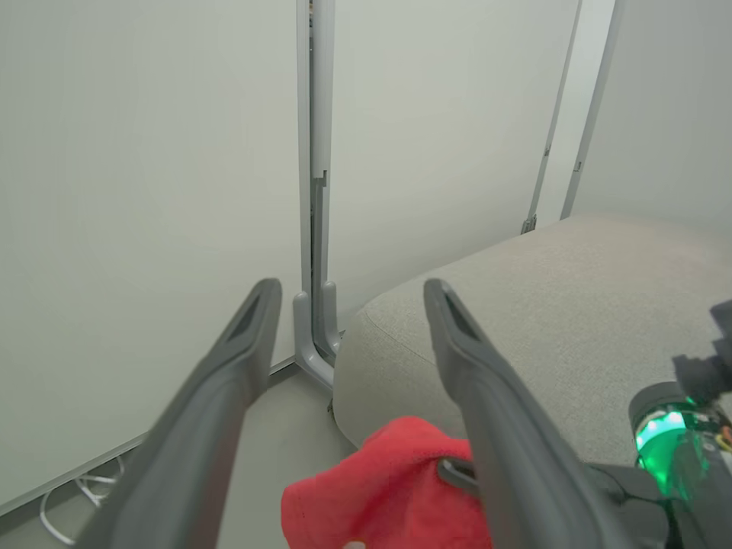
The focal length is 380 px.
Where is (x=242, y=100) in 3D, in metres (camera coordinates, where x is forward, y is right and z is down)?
(0.589, -0.199, -0.283)

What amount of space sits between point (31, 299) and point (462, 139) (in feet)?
3.257

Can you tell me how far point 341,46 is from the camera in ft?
2.203

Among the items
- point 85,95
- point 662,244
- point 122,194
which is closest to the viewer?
point 85,95

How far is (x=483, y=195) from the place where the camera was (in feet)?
4.007

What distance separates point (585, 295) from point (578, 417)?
0.860 ft

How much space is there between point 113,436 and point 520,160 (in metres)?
1.380

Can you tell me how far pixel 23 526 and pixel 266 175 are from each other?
0.711m

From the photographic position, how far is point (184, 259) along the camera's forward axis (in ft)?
2.014

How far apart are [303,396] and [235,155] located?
0.558 m

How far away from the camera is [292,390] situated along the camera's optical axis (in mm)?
899

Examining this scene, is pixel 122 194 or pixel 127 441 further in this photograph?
pixel 127 441

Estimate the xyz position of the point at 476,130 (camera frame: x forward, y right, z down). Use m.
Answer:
(1.060, 0.321, -0.416)

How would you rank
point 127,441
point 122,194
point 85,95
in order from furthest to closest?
1. point 127,441
2. point 122,194
3. point 85,95

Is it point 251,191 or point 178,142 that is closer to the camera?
point 178,142

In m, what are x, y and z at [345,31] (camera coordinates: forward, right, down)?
(0.666, -0.037, -0.449)

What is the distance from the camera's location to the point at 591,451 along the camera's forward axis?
1.192ft

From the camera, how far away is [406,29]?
756 mm

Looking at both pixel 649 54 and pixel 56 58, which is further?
pixel 649 54

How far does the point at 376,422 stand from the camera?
559 mm

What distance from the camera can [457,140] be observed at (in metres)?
1.018

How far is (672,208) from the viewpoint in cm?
117.1

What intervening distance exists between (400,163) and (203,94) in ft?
1.580
